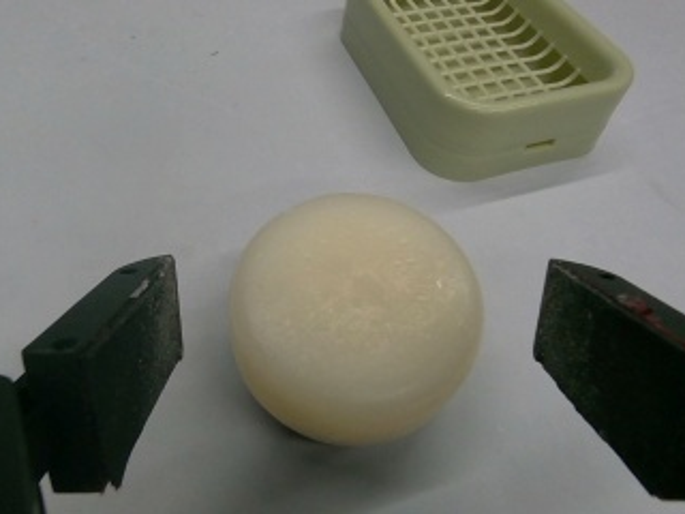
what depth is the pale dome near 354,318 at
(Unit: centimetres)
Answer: 10.9 centimetres
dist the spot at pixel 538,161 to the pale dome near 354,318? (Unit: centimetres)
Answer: 12.7 centimetres
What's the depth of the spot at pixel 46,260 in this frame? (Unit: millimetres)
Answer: 152 millimetres
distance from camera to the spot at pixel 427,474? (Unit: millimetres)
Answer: 127 millimetres
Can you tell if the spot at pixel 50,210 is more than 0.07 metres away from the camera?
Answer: yes
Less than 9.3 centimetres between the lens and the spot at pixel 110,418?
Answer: yes
